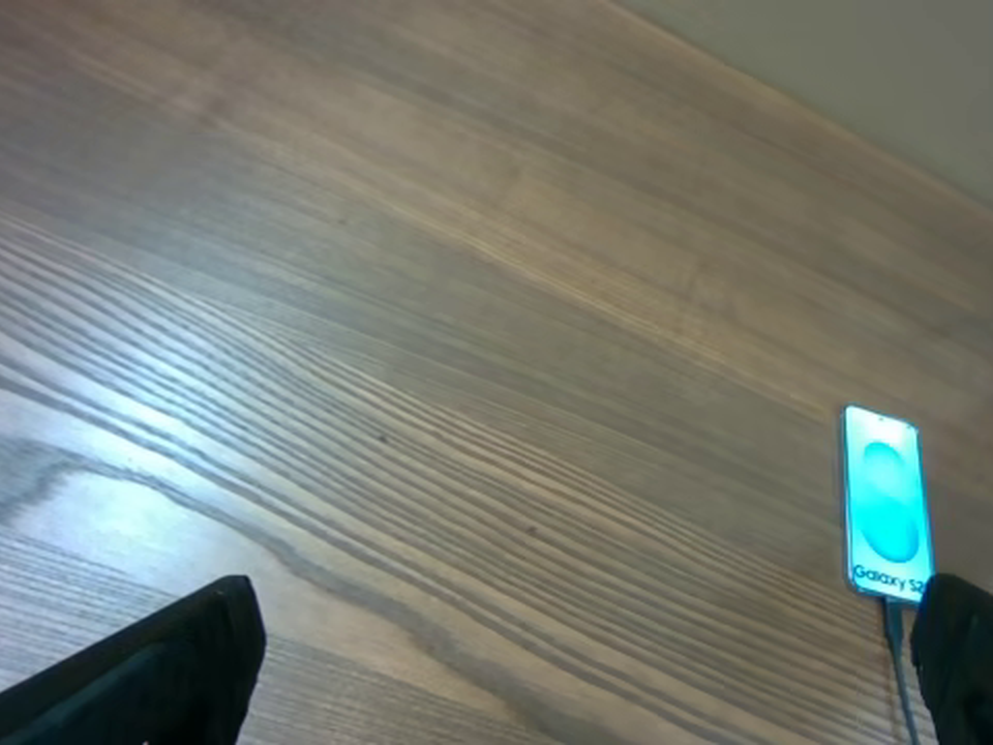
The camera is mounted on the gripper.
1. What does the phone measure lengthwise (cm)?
13.8 cm
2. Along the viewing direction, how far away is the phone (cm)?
48.5 cm
